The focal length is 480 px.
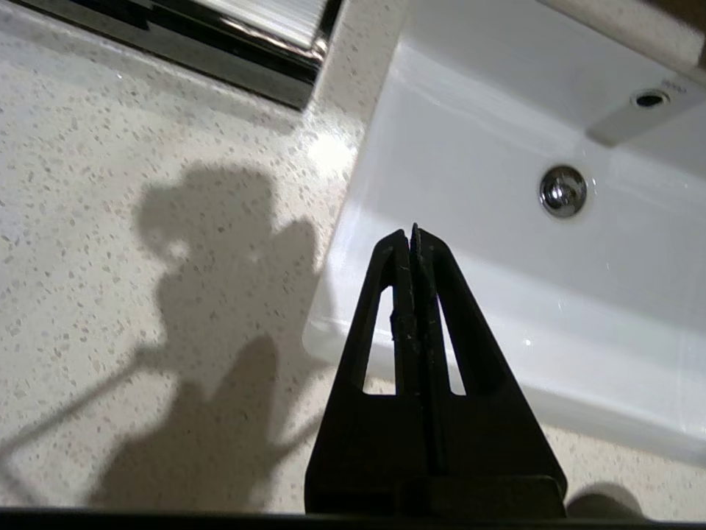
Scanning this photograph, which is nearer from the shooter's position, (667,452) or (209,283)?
(209,283)

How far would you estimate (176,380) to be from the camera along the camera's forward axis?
0.951ft

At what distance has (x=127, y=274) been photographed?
285 millimetres

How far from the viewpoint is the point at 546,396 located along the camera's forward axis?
472 millimetres

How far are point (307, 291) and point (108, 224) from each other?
123 mm

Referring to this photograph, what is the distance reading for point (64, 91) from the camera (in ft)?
0.912

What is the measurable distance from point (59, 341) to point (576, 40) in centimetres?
40.0

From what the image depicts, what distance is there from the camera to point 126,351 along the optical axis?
0.284 meters

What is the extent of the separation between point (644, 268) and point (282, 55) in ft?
1.490

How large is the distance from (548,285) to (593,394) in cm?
12.8

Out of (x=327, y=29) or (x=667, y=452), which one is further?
(x=667, y=452)

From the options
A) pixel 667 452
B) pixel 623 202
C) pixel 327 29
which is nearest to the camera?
pixel 327 29

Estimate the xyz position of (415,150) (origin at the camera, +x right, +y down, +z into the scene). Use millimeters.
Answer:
(57, -105, 435)

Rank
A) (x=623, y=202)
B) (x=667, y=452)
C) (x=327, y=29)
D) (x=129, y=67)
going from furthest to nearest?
(x=623, y=202) → (x=667, y=452) → (x=129, y=67) → (x=327, y=29)

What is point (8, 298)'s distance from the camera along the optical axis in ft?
0.893

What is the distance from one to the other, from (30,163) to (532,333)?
0.443m

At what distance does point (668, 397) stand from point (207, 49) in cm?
56.1

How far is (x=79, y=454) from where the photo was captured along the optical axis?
0.279 m

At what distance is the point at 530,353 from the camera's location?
48.5 centimetres

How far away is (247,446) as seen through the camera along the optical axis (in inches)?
11.76

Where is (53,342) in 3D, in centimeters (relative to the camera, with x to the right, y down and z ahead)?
(-17.1, 4.4, 27.7)

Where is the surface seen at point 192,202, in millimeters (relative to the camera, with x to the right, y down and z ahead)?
(-97, -38, 292)

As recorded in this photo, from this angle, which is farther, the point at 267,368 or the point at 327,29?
the point at 267,368
